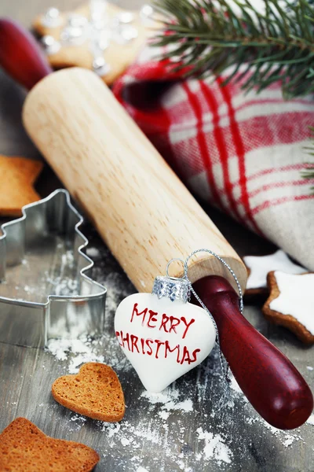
Longest side of the silver ornament cap near [172, 288] — how long (metres)? 0.019 metres.
Is the star-shaped cookie near [267, 267] farther from the camera than the ornament hanging loop near [206, 309], or is it the other way around? The star-shaped cookie.
Do you know how wide the heart-shaped gingerbread cookie near [92, 392] is (metres)? 0.038 metres.
I'd like the distance from the camera to the heart-shaped gingerbread cookie near [92, 392]. In metres, please. 0.510 metres.
To grasp the heart-shaped christmas bauble near [162, 337], what opening width is needed (metres)? 0.051 metres.
